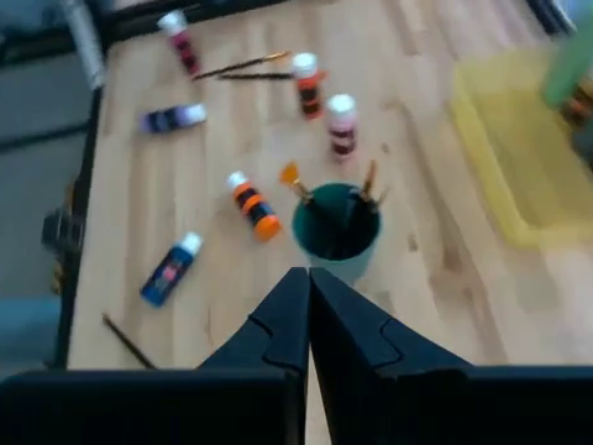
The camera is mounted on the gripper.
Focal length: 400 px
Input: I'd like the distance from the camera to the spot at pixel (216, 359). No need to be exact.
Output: 6 cm
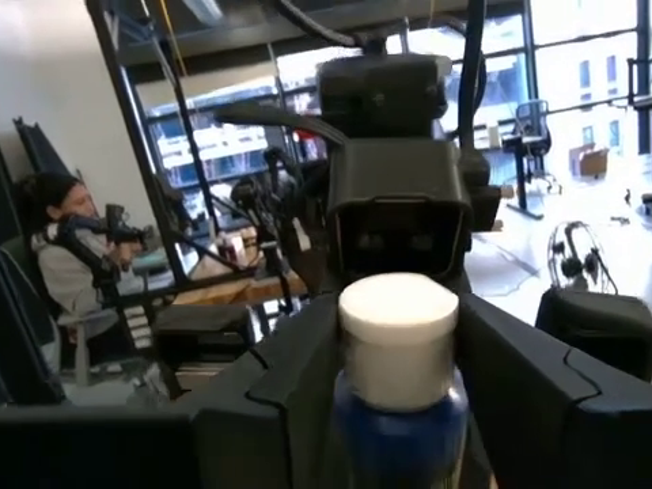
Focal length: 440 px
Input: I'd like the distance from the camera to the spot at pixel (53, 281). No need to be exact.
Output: 178 cm
